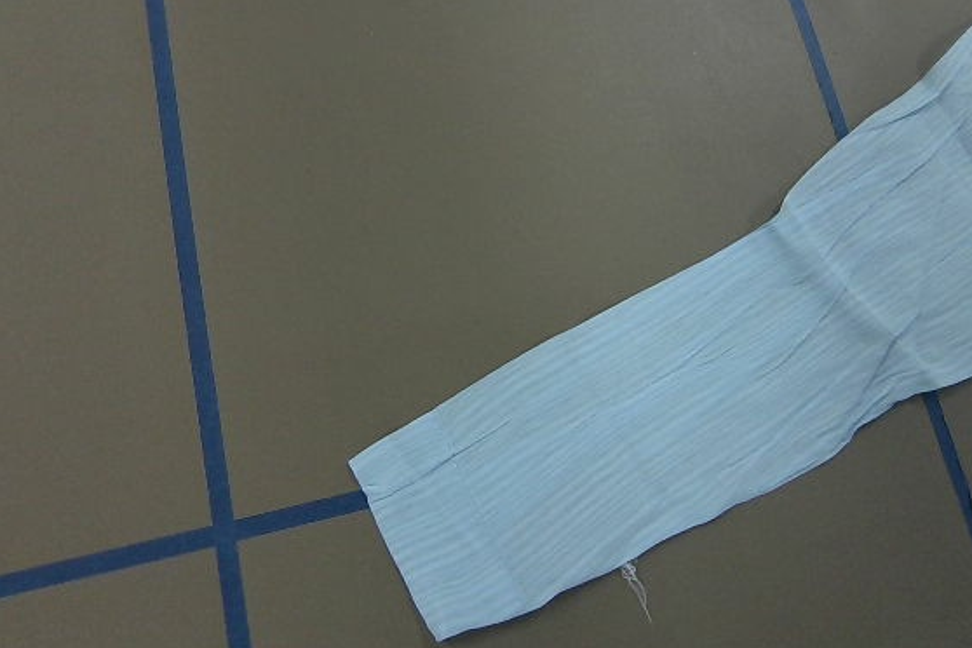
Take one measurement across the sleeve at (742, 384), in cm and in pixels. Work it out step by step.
Real size ≈ 13.1 cm
Edges: (670, 279), (803, 471)
Size in pixels = √((803 − 670)² + (471 − 279)²) = 234 px
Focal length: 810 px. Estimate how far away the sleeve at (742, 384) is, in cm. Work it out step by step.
Distance = focal length × real size / size in pixels = 810 × 13.1 / 234 = 45.3 cm
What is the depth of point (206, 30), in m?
0.463
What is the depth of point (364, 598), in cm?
39.8
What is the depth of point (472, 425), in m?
0.430
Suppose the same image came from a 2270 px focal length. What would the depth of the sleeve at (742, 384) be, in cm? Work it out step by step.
Distance = focal length × real size / size in pixels = 2270 × 13.1 / 234 = 127.1 cm
